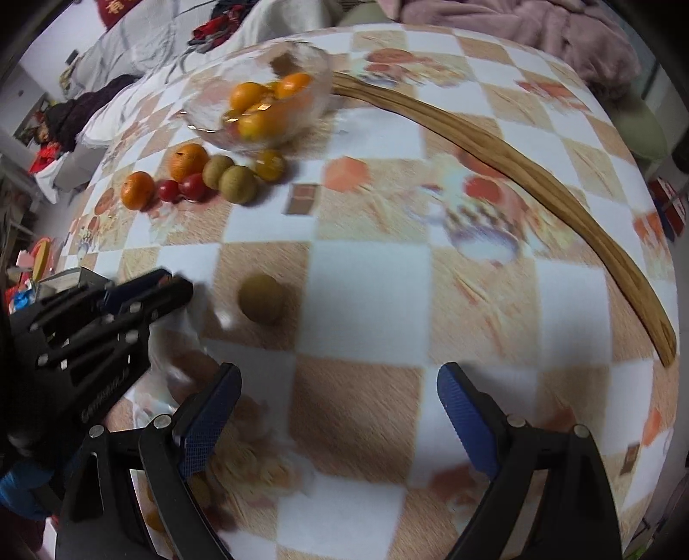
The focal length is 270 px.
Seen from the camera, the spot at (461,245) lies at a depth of 133 millimetres.
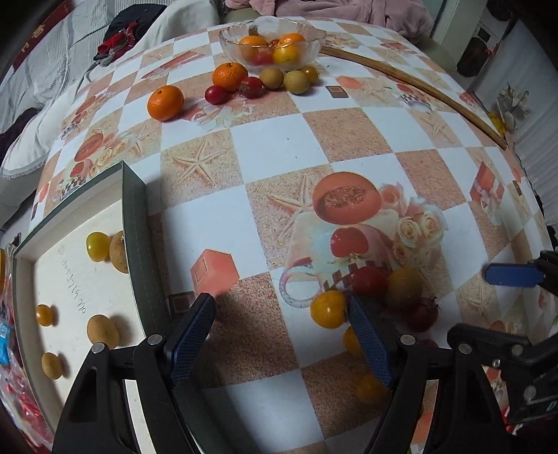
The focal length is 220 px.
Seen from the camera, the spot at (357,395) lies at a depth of 99 millimetres.
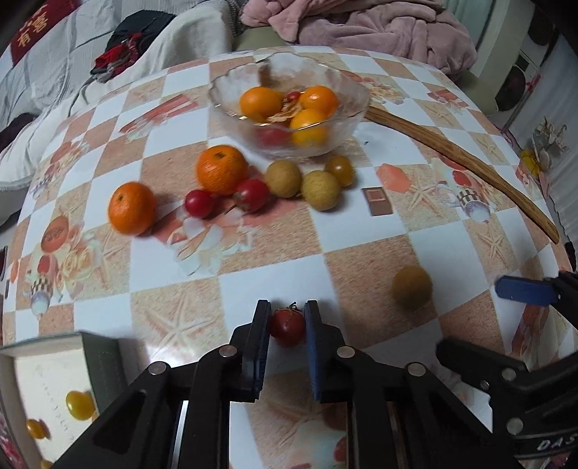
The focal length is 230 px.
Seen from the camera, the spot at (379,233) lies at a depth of 150 millimetres.
